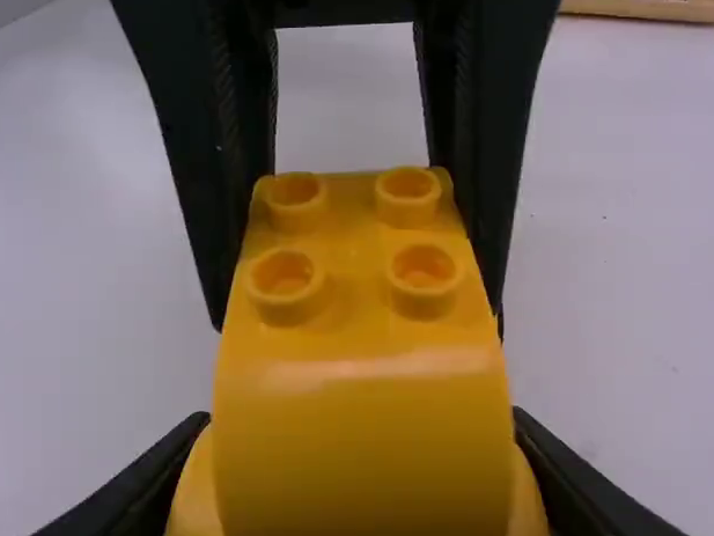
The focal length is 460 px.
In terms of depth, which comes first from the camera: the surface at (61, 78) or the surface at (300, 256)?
the surface at (300, 256)
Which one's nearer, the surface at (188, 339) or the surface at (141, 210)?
the surface at (188, 339)
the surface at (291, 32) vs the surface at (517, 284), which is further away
the surface at (291, 32)
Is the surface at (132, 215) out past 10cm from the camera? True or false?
true
